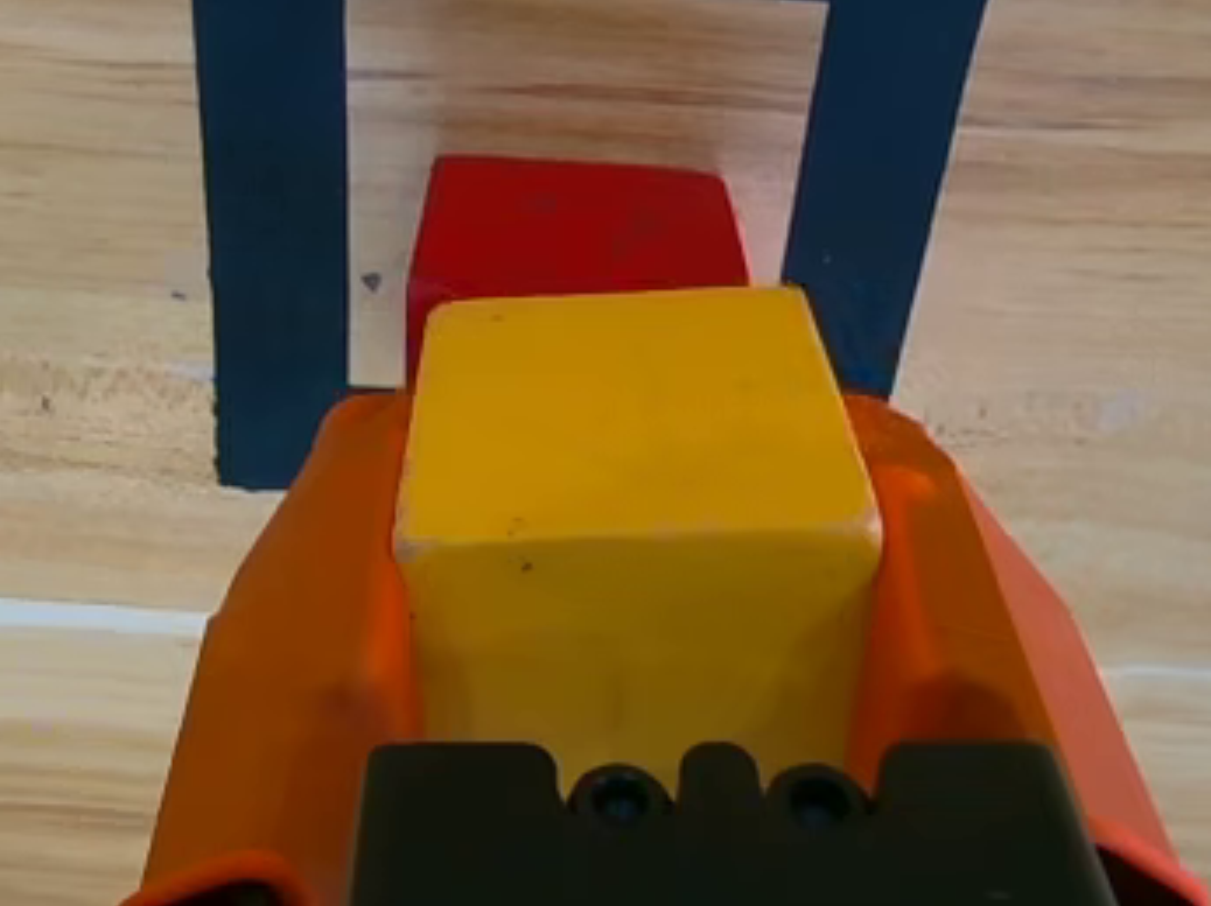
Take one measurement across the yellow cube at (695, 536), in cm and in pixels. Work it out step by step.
Real size ≈ 4.0 cm
Edges: (393, 536), (880, 536)
Size in the image = 880 - 393 = 487 px
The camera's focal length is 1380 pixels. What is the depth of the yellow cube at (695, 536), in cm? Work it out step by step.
Distance from the camera = focal length * real size / size in the image = 1380 * 4.0 / 487 = 11.3 cm
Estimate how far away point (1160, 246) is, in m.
0.194
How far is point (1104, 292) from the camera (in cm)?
19.8
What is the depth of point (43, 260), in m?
0.196
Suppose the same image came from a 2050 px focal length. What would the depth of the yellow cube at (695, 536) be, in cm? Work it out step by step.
Distance from the camera = focal length * real size / size in the image = 2050 * 4.0 / 487 = 16.8 cm
